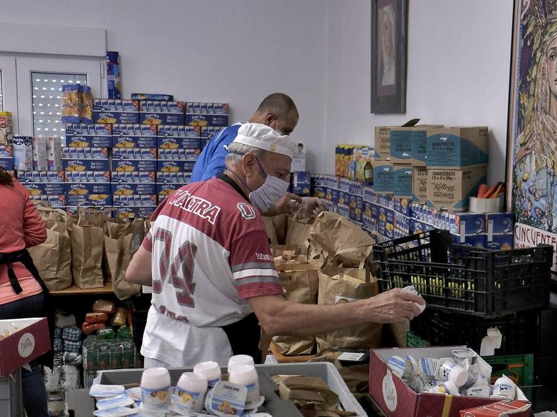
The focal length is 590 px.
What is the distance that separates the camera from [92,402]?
138 cm

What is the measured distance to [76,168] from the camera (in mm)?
5539

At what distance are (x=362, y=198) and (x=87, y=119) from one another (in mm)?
2896

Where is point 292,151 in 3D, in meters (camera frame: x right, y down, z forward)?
(0.05, -0.20, 2.10)

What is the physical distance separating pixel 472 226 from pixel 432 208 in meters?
0.31

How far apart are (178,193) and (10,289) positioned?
1.66 meters

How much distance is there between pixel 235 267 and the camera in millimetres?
1823

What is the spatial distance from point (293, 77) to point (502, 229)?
3.94 metres

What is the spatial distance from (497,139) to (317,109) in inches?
138

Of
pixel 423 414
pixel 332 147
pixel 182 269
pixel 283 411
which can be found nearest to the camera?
pixel 283 411

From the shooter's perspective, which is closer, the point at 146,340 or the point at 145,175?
the point at 146,340

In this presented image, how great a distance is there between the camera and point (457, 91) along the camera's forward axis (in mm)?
3430

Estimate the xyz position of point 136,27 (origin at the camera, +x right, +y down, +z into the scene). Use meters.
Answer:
(-1.42, -1.81, 5.82)

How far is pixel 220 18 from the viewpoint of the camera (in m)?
5.99

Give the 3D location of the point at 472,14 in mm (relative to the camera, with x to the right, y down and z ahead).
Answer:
(1054, -1057, 3232)

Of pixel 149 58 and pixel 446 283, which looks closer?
pixel 446 283

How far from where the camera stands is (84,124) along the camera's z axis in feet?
18.2

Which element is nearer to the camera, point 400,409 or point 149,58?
point 400,409

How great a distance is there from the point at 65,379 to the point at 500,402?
3518mm

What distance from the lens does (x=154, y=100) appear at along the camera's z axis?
5667 millimetres

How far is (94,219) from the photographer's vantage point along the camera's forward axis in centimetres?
444

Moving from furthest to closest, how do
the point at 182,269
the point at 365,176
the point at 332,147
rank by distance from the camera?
the point at 332,147, the point at 365,176, the point at 182,269

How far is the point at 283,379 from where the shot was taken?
160 centimetres
